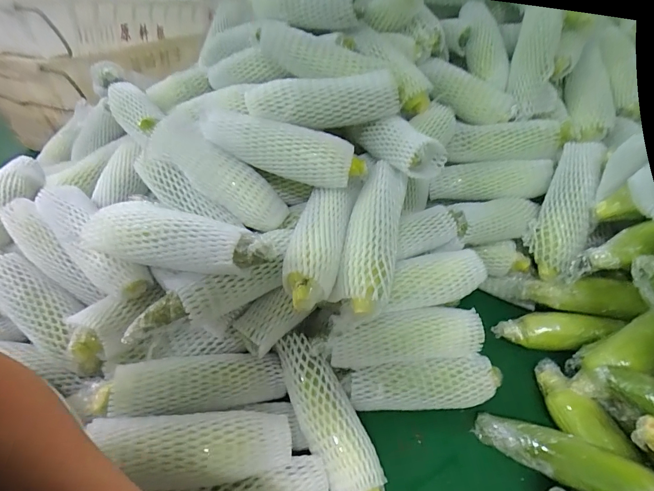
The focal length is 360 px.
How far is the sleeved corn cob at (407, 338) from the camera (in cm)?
49.5
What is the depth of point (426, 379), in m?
0.468
